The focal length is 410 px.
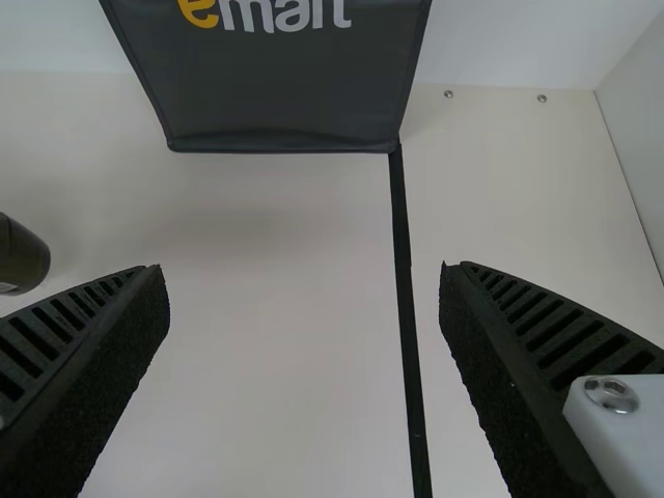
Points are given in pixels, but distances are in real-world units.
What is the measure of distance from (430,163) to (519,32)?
8.09 inches

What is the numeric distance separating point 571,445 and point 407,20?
1.282 ft

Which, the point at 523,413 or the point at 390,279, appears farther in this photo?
the point at 390,279

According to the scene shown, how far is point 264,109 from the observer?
18.07 inches

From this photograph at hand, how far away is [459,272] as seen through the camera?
0.357ft

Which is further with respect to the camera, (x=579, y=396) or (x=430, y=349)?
(x=430, y=349)

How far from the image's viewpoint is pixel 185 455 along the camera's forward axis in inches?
14.88

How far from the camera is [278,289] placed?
1.484 feet

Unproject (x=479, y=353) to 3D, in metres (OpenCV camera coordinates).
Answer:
(0.032, 0.023, 0.089)

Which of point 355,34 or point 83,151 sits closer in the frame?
point 355,34

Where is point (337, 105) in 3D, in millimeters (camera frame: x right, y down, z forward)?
(6, -162, 459)

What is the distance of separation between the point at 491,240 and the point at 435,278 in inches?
3.57

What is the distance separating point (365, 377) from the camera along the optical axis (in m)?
0.417

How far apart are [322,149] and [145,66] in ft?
0.721

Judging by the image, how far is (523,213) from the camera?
51.2 cm

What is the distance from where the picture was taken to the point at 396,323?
44.3 cm

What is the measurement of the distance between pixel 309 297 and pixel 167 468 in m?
0.211

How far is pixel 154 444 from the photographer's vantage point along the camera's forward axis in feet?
1.250

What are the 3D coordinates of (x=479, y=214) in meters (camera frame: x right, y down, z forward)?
(0.183, -0.043, 0.508)

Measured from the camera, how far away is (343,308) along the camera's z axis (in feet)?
1.467

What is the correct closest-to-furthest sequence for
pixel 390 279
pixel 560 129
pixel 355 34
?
1. pixel 355 34
2. pixel 390 279
3. pixel 560 129

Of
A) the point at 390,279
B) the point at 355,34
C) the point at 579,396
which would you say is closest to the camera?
the point at 579,396

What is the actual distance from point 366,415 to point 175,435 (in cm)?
18.4
